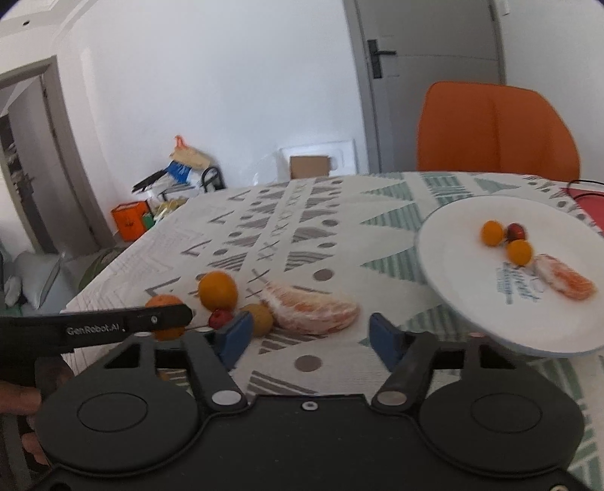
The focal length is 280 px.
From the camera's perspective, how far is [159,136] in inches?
69.22

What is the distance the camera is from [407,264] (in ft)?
0.809

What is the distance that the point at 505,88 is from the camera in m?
0.524

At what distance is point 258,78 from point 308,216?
4.868ft

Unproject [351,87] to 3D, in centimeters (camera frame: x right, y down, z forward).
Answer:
(23.0, -90.2, 136.8)

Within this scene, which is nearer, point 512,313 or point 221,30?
point 512,313

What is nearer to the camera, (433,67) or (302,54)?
(433,67)

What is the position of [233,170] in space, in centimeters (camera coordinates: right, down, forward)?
(-51.4, -53.8, 180.5)

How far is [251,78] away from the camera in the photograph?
1440 mm

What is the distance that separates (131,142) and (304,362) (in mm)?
2365

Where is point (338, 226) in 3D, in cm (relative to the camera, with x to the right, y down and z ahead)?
(3.3, -2.7, 32.5)

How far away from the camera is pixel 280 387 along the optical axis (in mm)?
169

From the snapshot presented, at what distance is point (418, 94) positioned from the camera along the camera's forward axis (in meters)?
1.292

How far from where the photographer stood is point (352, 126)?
58.90 inches

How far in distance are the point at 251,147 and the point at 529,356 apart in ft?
5.882

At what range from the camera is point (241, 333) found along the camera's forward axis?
0.115 m

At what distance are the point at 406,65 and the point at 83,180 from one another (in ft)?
8.629

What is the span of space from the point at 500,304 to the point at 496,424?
177mm

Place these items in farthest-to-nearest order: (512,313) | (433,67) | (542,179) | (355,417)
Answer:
(433,67) > (542,179) > (512,313) > (355,417)

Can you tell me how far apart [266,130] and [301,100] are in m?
0.292

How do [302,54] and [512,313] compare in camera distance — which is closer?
[512,313]

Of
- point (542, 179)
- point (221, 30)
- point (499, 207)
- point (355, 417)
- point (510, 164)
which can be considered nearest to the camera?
point (355, 417)

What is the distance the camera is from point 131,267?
341 mm
